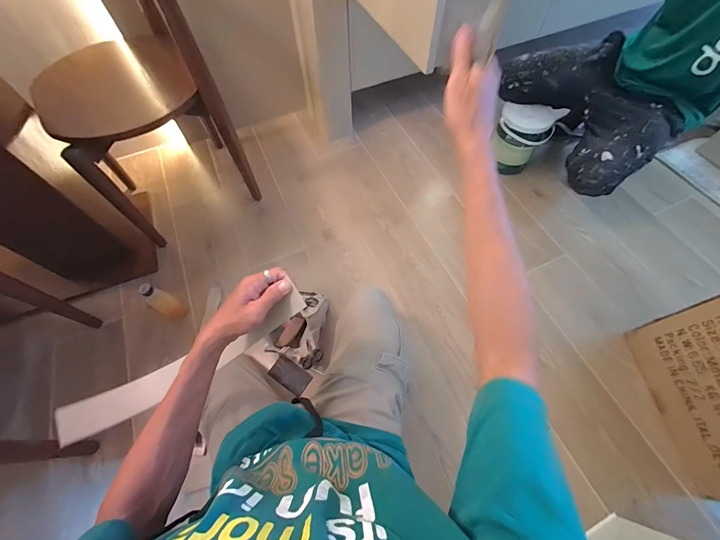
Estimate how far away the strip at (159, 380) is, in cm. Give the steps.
Opposite edges: (57, 432), (305, 302)
Physical span ≈ 42.6 cm
Apparent span = sqrt((305 - 57)^2 + (432 - 302)^2) = 280 px
Focal length ≈ 310 px
Depth = focal length * physical span / apparent span = 310 * 42.6 / 280 = 47.2 cm
